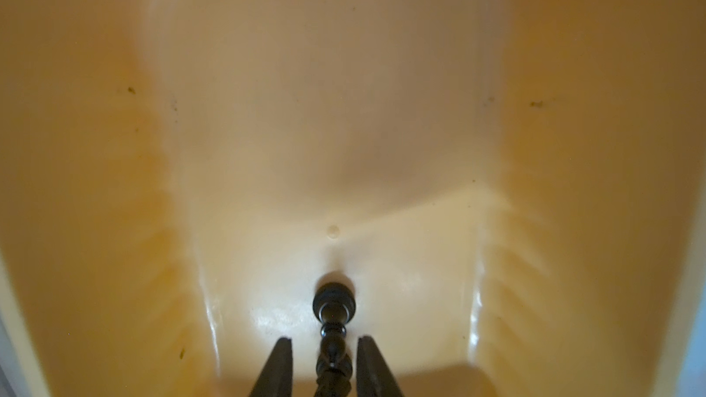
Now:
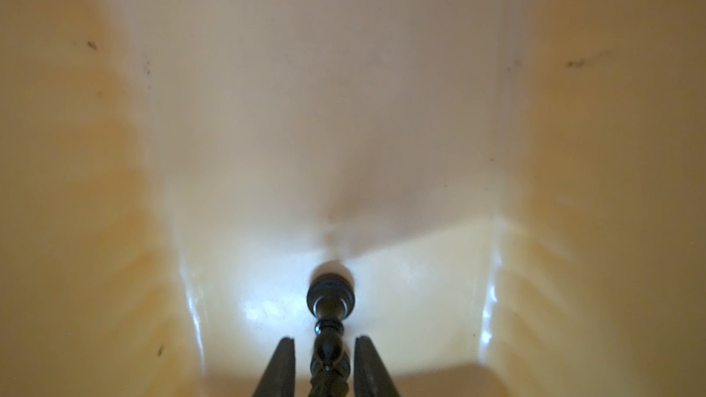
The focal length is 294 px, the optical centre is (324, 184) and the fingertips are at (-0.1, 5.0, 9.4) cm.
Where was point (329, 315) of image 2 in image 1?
[332, 319]
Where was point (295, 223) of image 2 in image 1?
[300, 239]
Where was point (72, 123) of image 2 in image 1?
[115, 156]
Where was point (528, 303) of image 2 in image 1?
[509, 308]
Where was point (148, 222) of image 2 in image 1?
[172, 238]
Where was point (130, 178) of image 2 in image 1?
[158, 200]
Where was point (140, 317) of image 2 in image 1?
[165, 324]
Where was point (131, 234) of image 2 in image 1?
[159, 249]
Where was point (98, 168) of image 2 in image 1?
[133, 193]
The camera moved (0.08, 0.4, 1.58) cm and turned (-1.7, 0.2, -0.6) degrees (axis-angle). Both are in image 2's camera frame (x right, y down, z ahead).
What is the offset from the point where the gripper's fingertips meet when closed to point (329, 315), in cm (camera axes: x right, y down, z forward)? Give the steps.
Same point in image 1: (332, 319)
Lens distortion: small
With the camera's turn undone = (332, 319) rotated by (1.7, -0.2, 0.6) degrees = (330, 309)
Shift in y = 309 - 315 = -6 px, too small to triangulate
Depth: about 11.8 cm
Right of the camera: about 0.2 cm
Down from the camera: about 4.9 cm
From the fingertips = (right, down, depth) - fingertips = (0.2, 4.9, 11.8) - (-0.1, 5.0, 9.4) = (0.3, -0.1, 2.4) cm
Would closing now pinch that exact spot? no
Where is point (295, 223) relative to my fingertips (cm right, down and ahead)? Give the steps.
Same point in image 1: (300, 239)
Lens distortion: small
With the camera's turn undone = (300, 239) rotated by (1.7, -0.2, 0.6) degrees = (299, 230)
Shift in y = 230 - 223 = 7 px, too small to triangulate
Depth: about 11.8 cm
Right of the camera = (x - centre x) * depth / focal length = (295 - 324) * 11.8 / 294 = -1.2 cm
Down from the camera = (y - centre y) * depth / focal length = (223 - 184) * 11.8 / 294 = 1.6 cm
From the fingertips = (right, down, depth) - fingertips = (-1.2, 1.6, 11.8) - (-0.1, 5.0, 9.4) = (-1.1, -3.4, 2.4) cm
Would closing now pinch that exact spot? no
